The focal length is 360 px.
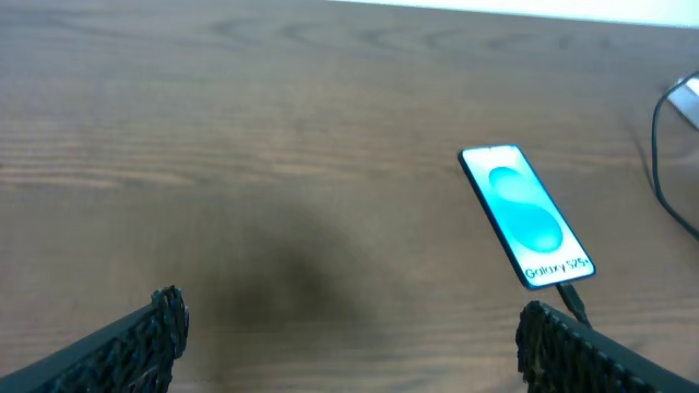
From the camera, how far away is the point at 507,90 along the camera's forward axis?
0.473m

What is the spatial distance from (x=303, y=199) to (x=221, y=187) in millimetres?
74

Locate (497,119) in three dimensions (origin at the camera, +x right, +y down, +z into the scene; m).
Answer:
(0.178, -0.095, 0.432)

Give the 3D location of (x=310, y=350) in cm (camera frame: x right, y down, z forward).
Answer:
(-2.9, 10.9, 25.0)

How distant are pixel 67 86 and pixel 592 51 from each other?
0.727 metres

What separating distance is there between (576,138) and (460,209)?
213 mm

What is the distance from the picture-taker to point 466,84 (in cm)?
46.5

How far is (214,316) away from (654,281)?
0.390m

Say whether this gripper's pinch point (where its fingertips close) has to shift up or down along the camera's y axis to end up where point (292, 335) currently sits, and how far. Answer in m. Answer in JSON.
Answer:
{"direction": "down", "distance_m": 0.066}

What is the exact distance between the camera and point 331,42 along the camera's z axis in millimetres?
474

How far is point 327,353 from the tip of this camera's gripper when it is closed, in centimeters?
17.5

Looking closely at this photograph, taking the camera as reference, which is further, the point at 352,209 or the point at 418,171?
the point at 418,171

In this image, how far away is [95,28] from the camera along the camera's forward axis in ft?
1.370

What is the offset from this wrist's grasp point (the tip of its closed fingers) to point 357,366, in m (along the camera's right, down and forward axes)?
(0.005, 0.085, 0.154)

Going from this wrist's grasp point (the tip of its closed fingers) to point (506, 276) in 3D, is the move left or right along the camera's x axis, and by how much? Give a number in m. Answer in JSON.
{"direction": "right", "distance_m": 0.135}

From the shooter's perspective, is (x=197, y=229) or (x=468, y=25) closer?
(x=197, y=229)

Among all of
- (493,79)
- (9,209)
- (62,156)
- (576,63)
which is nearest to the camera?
(9,209)

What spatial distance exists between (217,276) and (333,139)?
0.178 m

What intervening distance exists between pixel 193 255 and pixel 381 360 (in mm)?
163

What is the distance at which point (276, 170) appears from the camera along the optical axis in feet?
1.103

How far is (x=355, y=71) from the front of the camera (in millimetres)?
444

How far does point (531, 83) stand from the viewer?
49.0 cm

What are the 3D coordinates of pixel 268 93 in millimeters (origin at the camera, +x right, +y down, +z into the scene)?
(-94, -117, 397)

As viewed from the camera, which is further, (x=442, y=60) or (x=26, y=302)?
(x=442, y=60)

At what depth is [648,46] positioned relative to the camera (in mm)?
615

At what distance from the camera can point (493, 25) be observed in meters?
0.570

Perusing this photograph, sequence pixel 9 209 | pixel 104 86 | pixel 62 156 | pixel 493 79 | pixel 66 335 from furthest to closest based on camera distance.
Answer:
1. pixel 493 79
2. pixel 104 86
3. pixel 62 156
4. pixel 9 209
5. pixel 66 335
